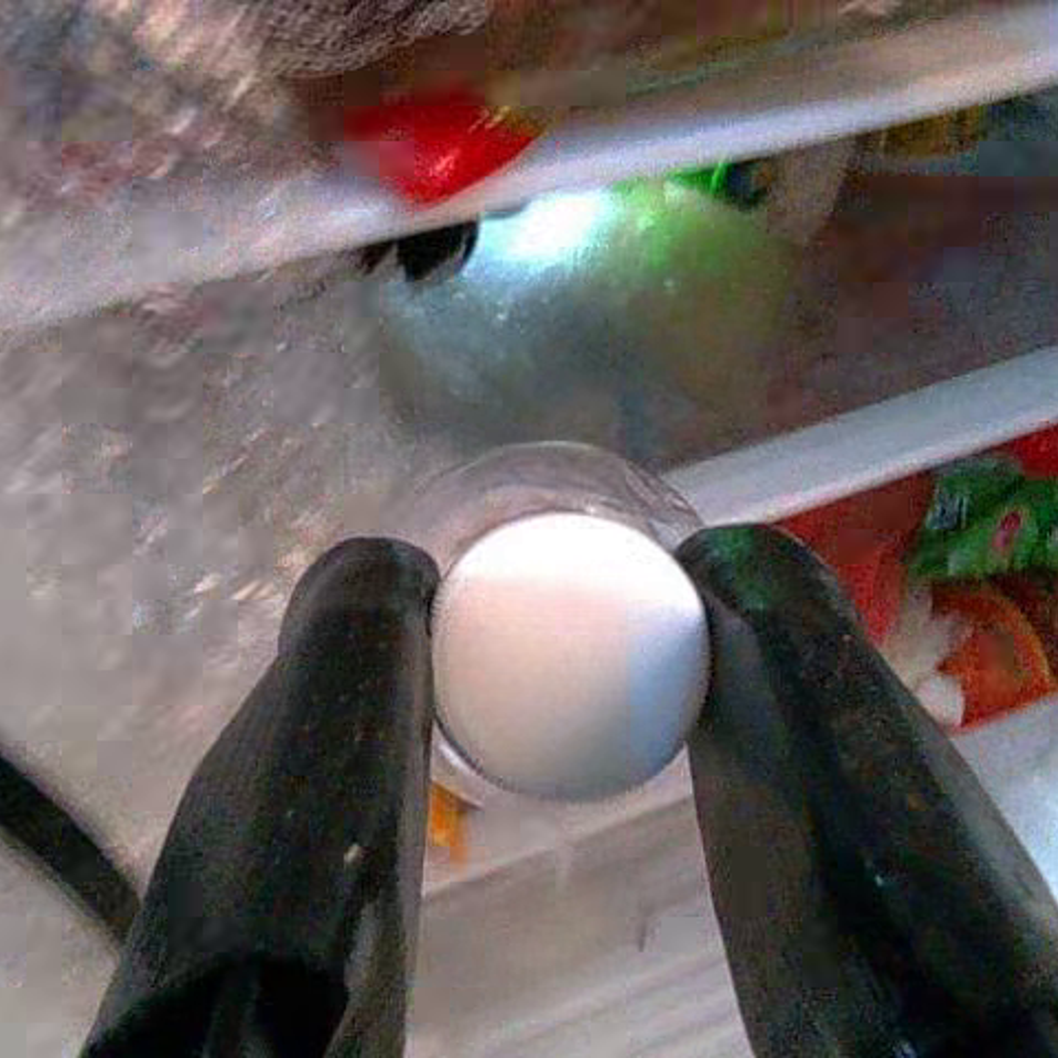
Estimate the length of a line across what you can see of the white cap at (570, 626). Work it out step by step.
True size ≈ 2.8 cm
Opposite edges: (570, 514), (570, 799)
Size in pixels = 799 - 514 = 285 px
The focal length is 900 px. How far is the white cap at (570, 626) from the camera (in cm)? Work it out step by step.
Distance from the camera = focal length * true size / size in pixels = 900 * 2.8 / 285 = 8.8 cm
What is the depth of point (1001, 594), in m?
0.51
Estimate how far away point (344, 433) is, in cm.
19.2
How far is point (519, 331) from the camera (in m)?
0.46
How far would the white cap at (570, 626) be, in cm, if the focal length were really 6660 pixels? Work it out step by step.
Distance from the camera = focal length * true size / size in pixels = 6660 * 2.8 / 285 = 65.4 cm
